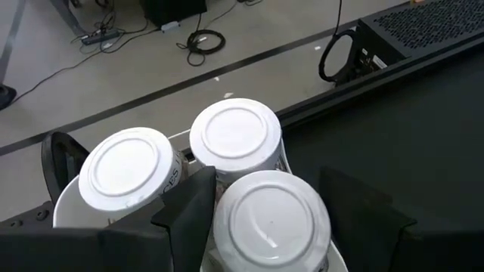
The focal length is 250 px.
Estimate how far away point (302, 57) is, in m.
1.65
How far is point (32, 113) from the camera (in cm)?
160.0
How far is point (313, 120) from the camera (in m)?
0.25
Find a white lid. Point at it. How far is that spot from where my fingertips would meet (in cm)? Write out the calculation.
Where the fingertips would meet: at (266, 181), depth ≈ 11.0 cm
White lid: at (273, 227), depth ≈ 8.1 cm
Ahead = object depth - fingertip depth = 8.1 - 11.0 = -2.9 cm
Right of the fingertips ≈ 0.0 cm
Down from the fingertips ≈ 1.0 cm
Straight-line distance = sqrt(ahead^2 + right^2 + down^2) = sqrt((-2.9)^2 + 0.0^2 + 1.0^2) = 3.1 cm
